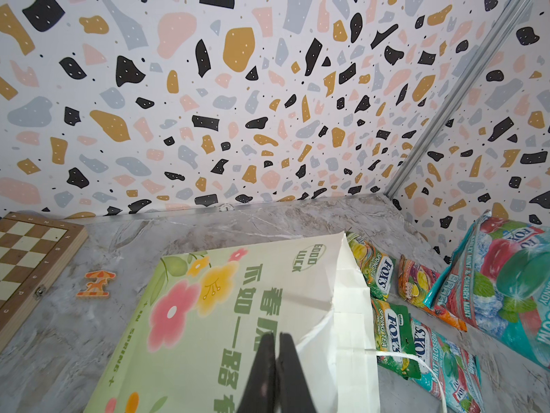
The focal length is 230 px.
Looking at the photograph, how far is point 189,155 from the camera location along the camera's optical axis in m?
0.508

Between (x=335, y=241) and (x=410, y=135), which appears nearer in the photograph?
(x=335, y=241)

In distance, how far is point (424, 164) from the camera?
768 mm

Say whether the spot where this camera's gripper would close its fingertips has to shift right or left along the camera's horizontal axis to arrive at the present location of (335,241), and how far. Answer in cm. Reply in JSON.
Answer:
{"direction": "right", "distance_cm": 3.7}

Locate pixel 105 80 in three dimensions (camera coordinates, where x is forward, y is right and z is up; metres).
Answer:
(0.376, -0.265, 0.182)

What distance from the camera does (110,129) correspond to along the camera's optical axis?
0.421 meters

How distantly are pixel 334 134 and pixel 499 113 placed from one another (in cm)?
42.5

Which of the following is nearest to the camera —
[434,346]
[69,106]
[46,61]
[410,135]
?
[46,61]

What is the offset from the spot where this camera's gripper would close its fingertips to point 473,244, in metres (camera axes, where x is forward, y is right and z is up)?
(0.165, 0.226, 0.015)

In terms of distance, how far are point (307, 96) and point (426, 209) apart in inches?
22.01

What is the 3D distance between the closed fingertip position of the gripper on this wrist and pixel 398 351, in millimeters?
453

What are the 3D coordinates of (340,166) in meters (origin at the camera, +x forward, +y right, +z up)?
(0.703, 0.200, 0.112)

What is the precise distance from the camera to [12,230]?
0.403 m

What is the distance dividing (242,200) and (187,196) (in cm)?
14.7

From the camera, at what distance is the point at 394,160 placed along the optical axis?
781 mm

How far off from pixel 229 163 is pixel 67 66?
298 millimetres

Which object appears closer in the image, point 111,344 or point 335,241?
point 335,241

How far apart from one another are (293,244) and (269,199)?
52.3 centimetres

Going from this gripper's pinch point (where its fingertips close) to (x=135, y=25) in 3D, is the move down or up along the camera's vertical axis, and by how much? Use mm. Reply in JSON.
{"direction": "up", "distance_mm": 298}

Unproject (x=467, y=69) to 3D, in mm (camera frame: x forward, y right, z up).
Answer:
(627, 520, 344)

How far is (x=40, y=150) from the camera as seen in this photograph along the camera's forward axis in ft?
1.320

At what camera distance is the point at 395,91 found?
595 millimetres

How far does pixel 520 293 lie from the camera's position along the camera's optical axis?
0.205 m

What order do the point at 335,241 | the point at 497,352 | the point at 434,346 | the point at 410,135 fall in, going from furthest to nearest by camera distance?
1. the point at 410,135
2. the point at 497,352
3. the point at 434,346
4. the point at 335,241

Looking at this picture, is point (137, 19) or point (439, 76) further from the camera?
point (439, 76)

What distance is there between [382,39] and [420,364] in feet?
1.993

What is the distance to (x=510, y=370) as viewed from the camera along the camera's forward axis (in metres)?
0.471
